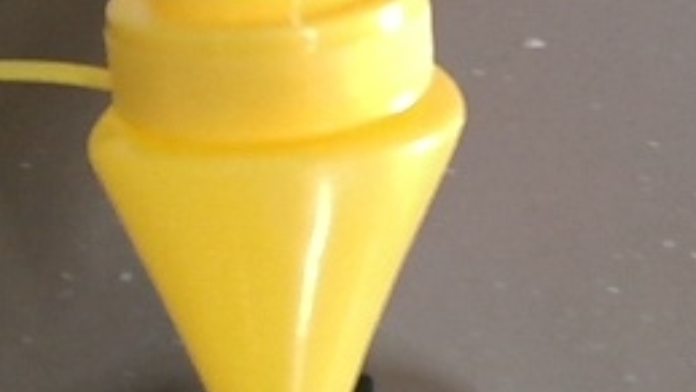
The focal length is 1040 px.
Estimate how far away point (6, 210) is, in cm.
20.7
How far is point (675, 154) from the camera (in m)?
0.28
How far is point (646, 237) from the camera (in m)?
0.29
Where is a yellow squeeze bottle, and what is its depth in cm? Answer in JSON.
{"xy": [270, 146], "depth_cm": 11.4}
